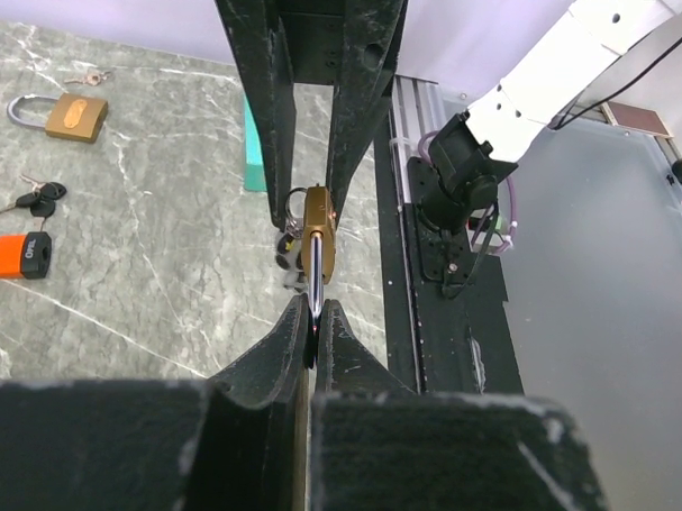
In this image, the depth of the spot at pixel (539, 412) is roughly thirty-four millimetres.
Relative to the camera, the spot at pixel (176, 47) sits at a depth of six hundred seventy-eight millimetres.
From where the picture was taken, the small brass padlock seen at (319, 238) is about one hundred fifty-seven millimetres away.
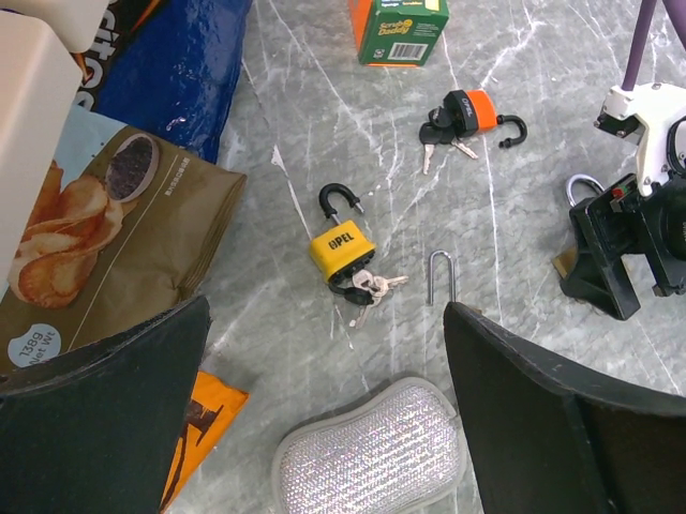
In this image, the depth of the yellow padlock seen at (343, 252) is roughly three hundred forty-one millimetres.
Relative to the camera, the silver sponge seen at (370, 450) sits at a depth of three hundred eighteen millimetres.
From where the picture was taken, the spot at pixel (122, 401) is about ninety-three millimetres away.
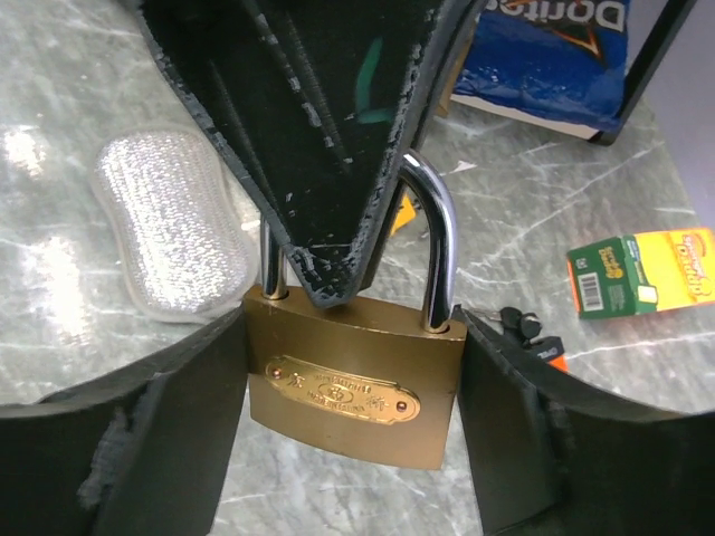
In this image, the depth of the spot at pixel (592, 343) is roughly four hundred thirty-nine millimetres.
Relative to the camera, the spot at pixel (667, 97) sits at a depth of five hundred twenty-one millimetres.
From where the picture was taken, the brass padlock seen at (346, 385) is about one hundred twenty-nine millimetres away.
